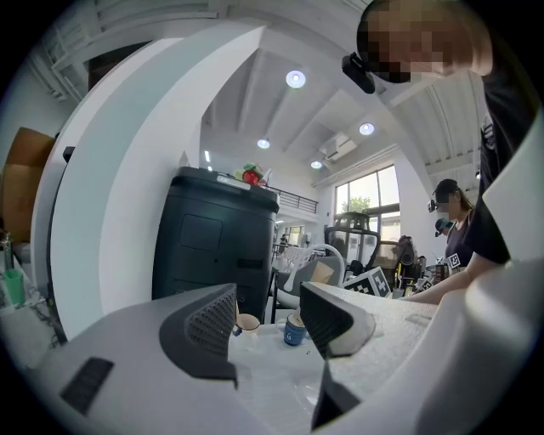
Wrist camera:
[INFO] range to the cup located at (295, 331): 0.32 m
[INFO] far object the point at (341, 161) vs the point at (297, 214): The point at (297, 214)
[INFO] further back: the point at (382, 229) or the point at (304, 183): The point at (304, 183)
